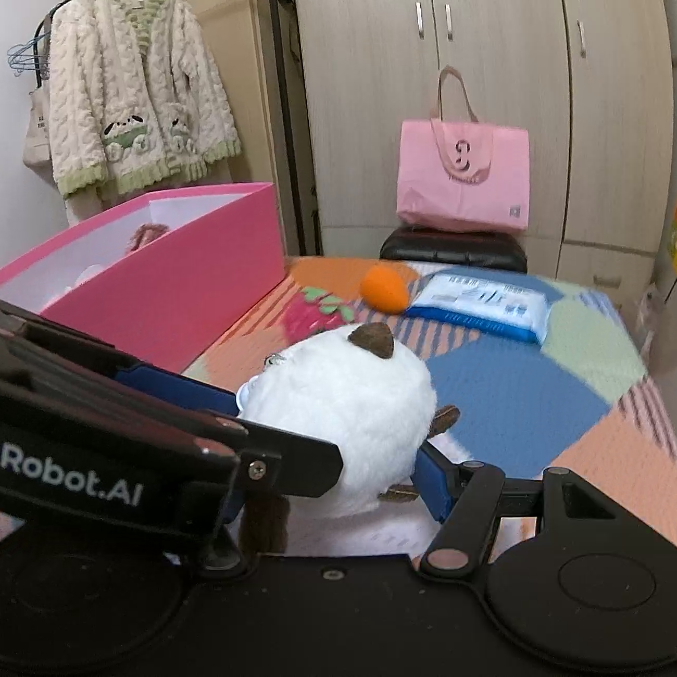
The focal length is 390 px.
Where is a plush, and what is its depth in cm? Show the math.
Pixel: (350, 386)
Endpoints: (292, 345), (393, 485)
Span in the image = sqrt((393 - 292)^2 + (485 - 345)^2) = 173 px
Physical span ≈ 6.1 cm
Depth = focal length * physical span / span in the image = 390 * 6.1 / 173 = 13.8 cm
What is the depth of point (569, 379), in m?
0.250
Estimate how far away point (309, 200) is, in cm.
125.4
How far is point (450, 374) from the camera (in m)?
0.270
